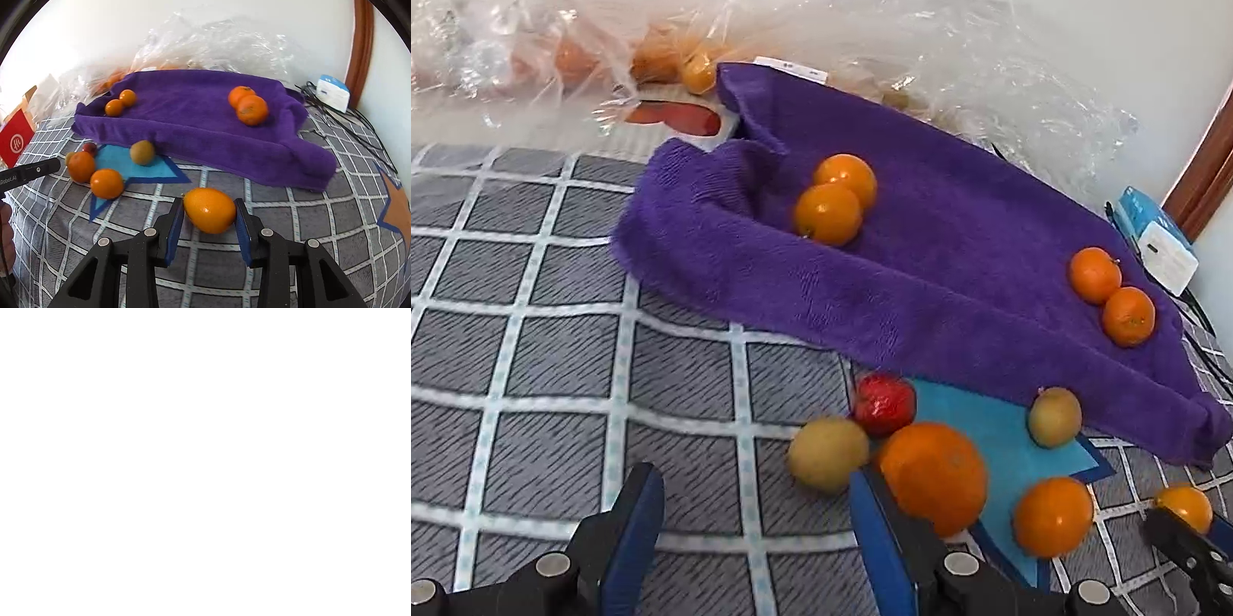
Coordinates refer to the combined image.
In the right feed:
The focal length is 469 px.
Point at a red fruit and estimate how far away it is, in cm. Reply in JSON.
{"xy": [885, 400], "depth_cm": 15.4}
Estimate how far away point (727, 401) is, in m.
0.158
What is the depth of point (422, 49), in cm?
17.9
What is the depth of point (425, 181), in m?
0.174
